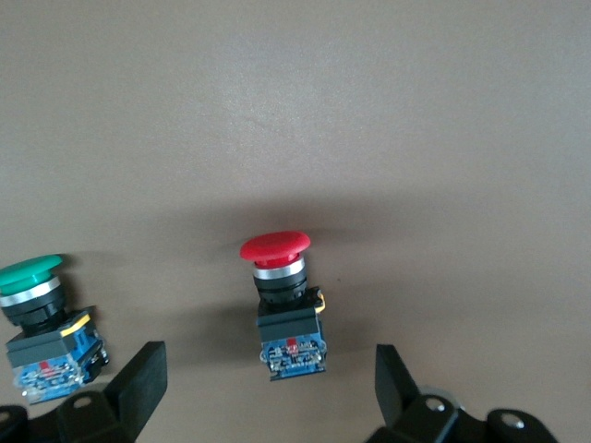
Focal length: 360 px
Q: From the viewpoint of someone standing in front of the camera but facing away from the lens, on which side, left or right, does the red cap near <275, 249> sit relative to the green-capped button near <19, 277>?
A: Right.
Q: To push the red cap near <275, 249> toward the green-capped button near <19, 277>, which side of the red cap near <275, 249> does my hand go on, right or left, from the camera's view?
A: Right.
